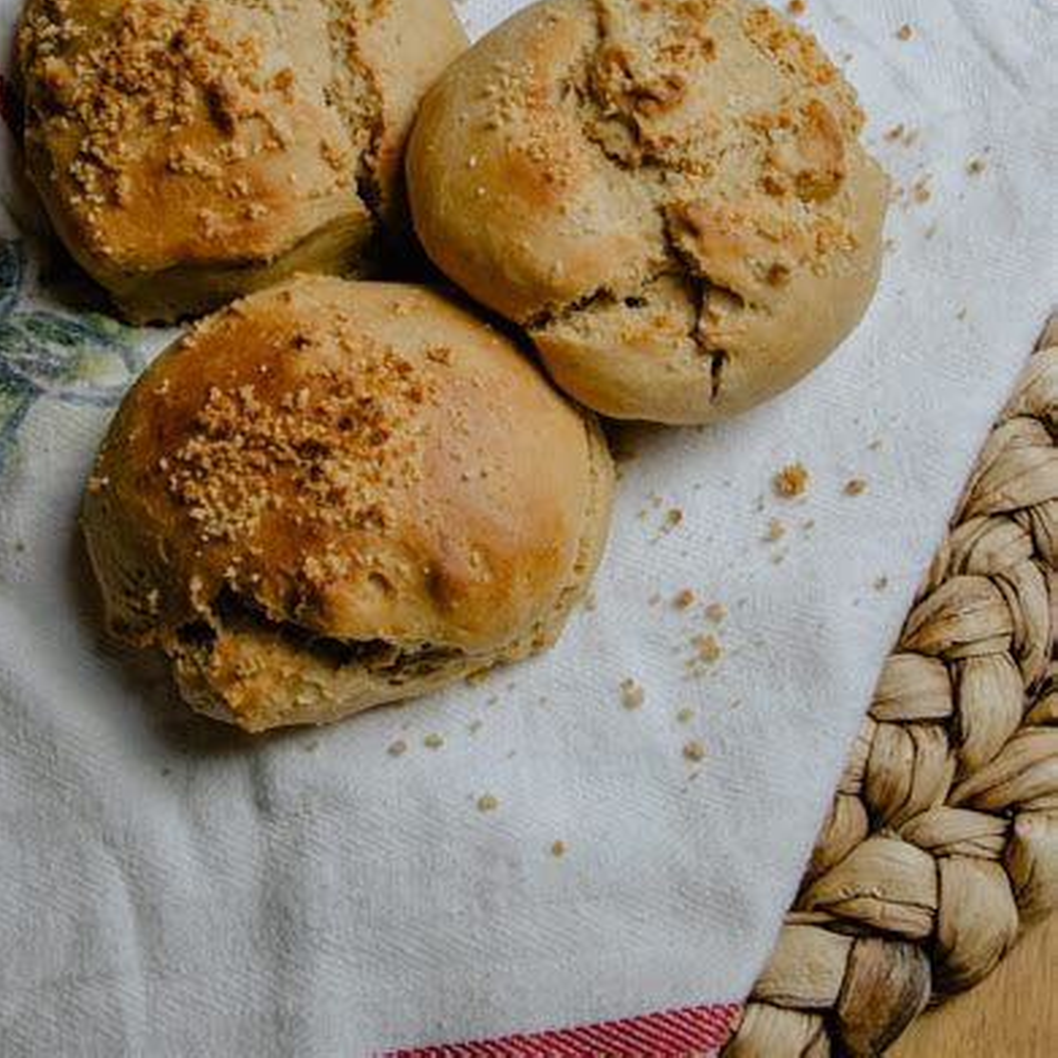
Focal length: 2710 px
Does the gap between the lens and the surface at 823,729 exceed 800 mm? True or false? false
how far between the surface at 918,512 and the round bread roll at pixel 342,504 125 mm
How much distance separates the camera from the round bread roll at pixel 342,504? 497 mm
